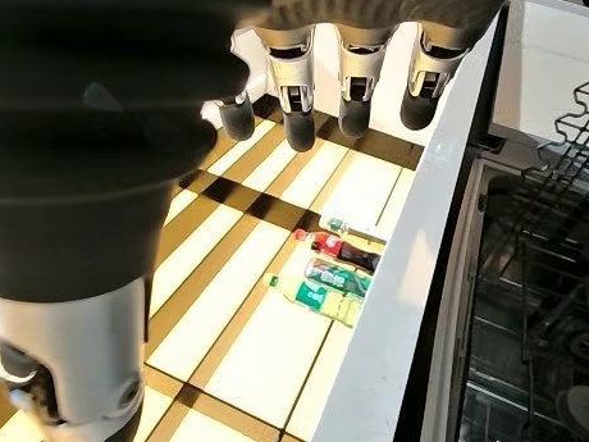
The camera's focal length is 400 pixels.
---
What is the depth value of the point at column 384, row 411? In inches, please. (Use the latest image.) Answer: Around 8.3 in.
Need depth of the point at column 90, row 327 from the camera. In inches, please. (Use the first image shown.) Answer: Around 2.5 in.
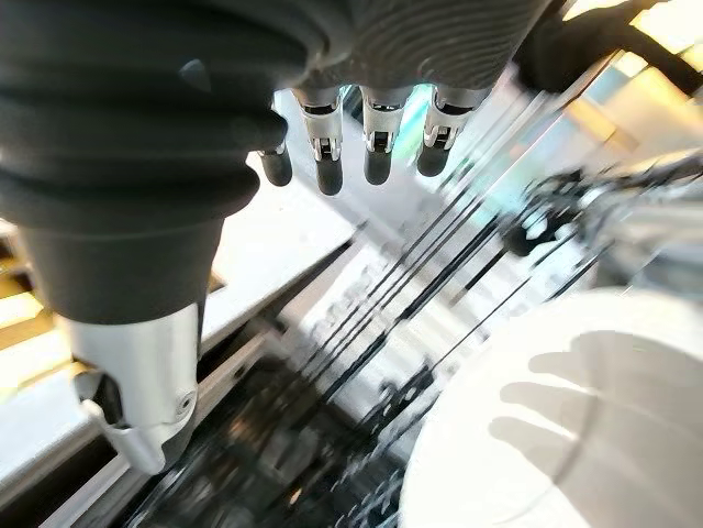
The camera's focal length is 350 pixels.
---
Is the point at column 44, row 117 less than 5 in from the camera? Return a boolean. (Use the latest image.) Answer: True
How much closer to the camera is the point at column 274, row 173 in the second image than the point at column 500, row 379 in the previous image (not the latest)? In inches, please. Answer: 7.4 in.
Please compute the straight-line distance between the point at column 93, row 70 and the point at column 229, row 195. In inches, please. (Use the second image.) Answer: Around 1.2 in.
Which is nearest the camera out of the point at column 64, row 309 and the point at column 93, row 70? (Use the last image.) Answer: The point at column 93, row 70.
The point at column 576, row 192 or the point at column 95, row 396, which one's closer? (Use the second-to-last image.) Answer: The point at column 95, row 396.
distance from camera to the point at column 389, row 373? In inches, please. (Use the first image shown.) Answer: Around 8.9 in.
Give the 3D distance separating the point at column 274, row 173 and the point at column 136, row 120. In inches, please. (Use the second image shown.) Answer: Around 4.8 in.
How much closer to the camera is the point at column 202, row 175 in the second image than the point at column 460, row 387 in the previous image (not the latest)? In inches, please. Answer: 9.4 in.
